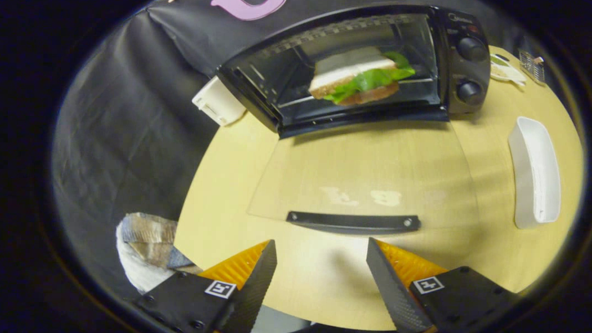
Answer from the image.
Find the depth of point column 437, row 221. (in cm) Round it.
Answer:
16
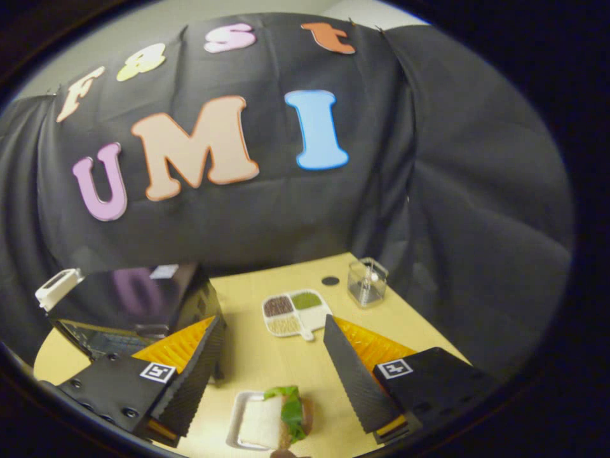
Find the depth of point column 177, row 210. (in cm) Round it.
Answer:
57
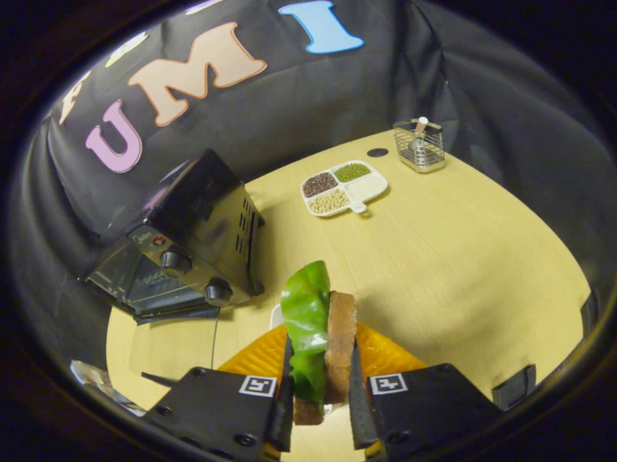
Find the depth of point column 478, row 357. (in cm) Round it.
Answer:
13
